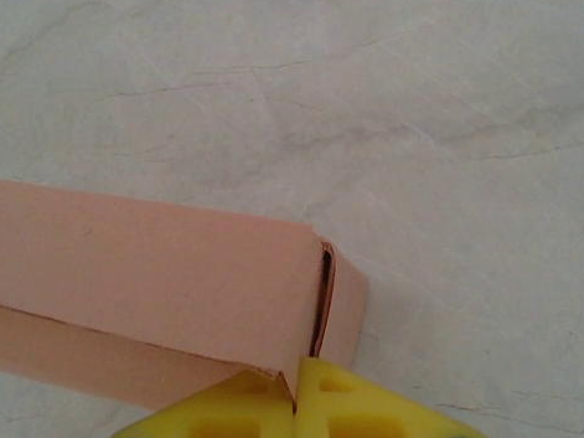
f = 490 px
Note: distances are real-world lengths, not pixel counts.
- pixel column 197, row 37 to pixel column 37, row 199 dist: 14.7 centimeters
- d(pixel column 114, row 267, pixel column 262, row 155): 12.5 centimeters
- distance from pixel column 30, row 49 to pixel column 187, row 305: 23.4 centimeters
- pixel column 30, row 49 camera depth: 25.8 centimeters
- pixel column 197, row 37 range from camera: 23.8 centimeters
